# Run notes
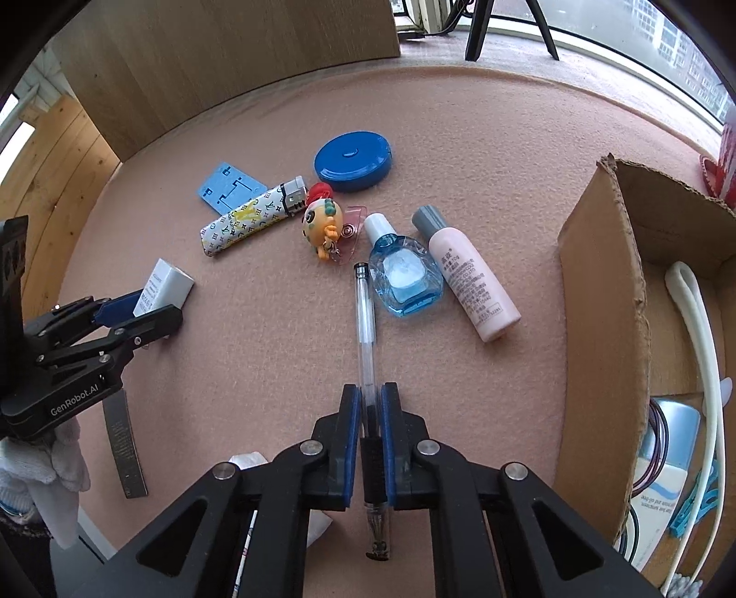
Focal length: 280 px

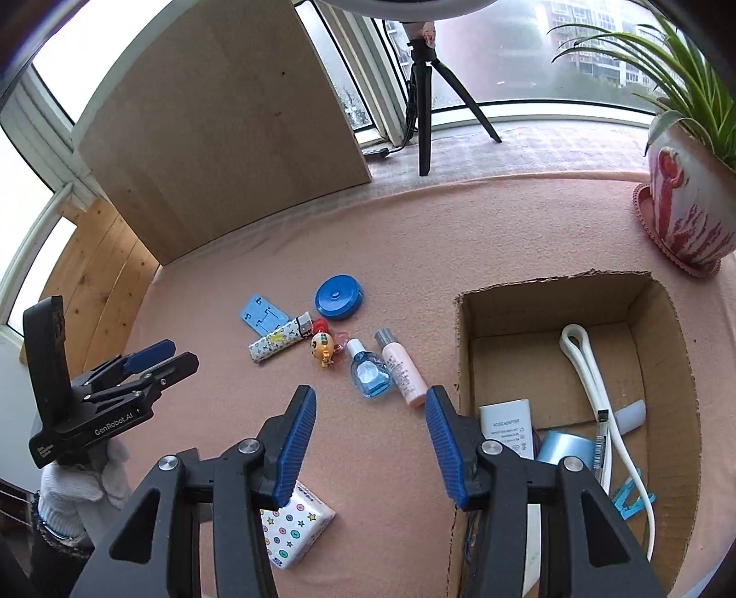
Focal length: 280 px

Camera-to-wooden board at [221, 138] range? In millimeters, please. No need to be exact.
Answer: 327
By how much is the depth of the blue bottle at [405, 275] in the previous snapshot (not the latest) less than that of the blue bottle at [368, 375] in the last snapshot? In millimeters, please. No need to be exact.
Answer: 105
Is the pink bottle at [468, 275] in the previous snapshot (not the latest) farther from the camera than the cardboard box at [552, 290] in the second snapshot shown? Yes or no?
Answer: No
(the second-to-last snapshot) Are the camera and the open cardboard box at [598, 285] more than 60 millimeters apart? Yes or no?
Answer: Yes
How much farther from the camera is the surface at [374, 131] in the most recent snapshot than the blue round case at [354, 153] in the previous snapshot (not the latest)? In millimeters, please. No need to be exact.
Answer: 278
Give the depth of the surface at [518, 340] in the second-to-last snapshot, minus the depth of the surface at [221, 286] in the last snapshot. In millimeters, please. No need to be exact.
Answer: -280
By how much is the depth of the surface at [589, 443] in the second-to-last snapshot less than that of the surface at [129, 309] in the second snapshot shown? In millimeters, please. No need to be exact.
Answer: 423
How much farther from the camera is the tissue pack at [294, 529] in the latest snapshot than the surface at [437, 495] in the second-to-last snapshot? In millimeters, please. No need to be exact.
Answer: 111
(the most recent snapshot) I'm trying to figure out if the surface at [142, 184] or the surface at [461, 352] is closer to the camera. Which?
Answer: surface at [461, 352]
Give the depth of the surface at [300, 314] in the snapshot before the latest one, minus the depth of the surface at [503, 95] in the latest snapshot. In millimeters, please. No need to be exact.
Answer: -197
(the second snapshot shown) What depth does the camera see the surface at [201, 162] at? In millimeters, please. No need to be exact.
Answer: 357
